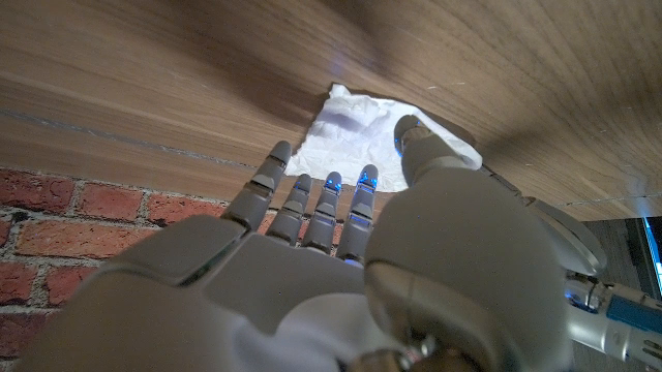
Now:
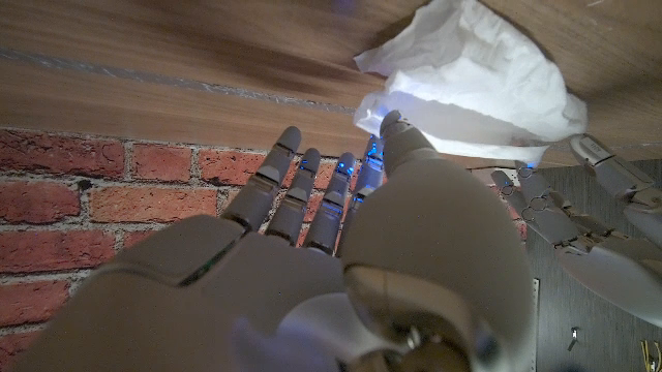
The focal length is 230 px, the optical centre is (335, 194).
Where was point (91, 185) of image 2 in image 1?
[27, 217]
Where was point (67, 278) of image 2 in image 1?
out of view
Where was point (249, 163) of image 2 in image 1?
[197, 209]
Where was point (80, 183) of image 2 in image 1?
[15, 214]
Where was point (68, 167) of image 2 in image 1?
[8, 199]
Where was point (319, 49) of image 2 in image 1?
[239, 137]
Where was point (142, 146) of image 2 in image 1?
[93, 185]
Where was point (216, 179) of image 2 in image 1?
[162, 220]
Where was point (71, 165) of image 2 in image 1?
[12, 197]
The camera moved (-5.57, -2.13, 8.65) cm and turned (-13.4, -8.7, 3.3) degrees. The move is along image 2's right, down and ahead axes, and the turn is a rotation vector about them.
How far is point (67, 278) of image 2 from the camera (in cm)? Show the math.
In image 1: out of view, so can't triangulate
Depth by eye ~ 35.2 cm
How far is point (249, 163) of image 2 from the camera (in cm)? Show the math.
In image 1: (197, 209)
Lens distortion: small
With the camera's turn undone = (197, 209) rotated by (13.4, 8.7, -3.3) degrees = (240, 162)
Disparity in x = 240 - 249 = -9 px, too small to triangulate
Depth by eye ~ 45.0 cm
